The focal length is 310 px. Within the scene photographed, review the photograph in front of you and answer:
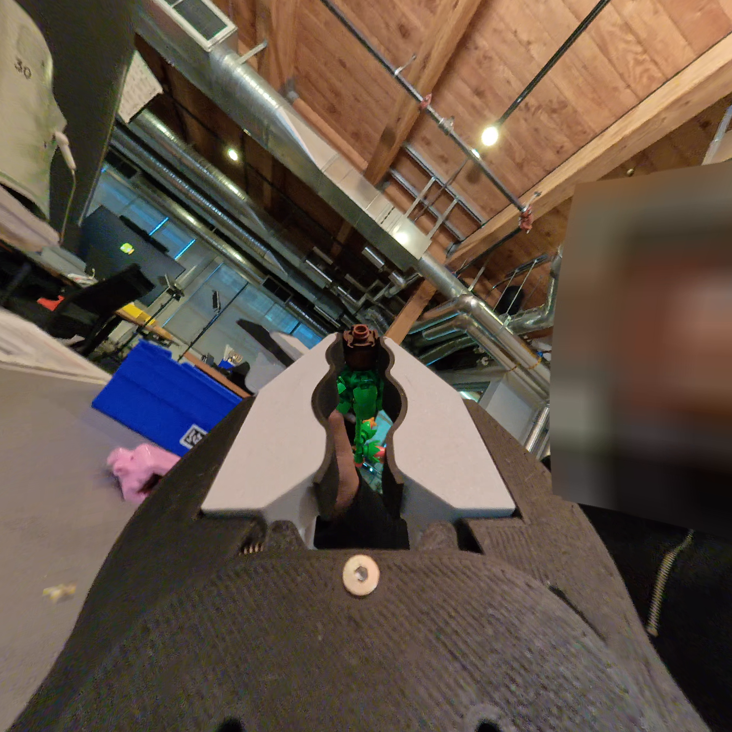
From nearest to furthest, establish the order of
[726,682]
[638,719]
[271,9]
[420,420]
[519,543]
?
[638,719] < [519,543] < [420,420] < [726,682] < [271,9]

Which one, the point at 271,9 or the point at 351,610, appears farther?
the point at 271,9

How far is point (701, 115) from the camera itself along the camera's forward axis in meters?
1.775

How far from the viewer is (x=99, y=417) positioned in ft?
1.246

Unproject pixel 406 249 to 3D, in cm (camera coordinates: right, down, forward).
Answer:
(37.4, -108.3, 285.5)

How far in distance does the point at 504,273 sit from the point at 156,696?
3.997m

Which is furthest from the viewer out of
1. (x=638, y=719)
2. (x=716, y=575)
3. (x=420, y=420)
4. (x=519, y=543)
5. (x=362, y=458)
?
(x=716, y=575)

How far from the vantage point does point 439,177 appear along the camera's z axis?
294.7cm

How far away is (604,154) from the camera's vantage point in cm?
187.8

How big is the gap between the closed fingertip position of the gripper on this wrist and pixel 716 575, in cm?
34.9

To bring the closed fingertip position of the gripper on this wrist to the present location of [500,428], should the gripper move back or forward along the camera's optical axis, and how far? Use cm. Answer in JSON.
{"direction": "back", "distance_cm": 6.9}

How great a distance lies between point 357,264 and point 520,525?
492.1 centimetres

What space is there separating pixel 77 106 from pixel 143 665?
17.76 inches

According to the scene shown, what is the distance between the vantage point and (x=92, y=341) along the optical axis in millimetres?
3450

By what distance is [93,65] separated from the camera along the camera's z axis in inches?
11.71

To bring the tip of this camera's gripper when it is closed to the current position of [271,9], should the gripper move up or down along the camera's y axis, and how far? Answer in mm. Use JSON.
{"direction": "up", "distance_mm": 2638}

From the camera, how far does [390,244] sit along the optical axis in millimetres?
2935

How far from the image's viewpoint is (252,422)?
0.278 ft

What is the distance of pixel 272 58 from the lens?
2.626m

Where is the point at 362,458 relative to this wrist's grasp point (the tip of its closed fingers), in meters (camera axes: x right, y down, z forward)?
(-0.002, 0.061, 0.003)

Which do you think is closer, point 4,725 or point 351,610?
point 351,610

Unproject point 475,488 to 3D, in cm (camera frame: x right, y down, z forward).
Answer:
(2.4, 2.7, 6.8)

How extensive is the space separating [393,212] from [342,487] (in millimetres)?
3010

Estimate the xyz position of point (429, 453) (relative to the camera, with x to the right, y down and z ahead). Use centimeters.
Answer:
(1.6, 2.2, 7.6)

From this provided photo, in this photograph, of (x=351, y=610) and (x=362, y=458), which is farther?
(x=362, y=458)

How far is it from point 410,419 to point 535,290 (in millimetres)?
3909

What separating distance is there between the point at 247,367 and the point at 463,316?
2177 millimetres
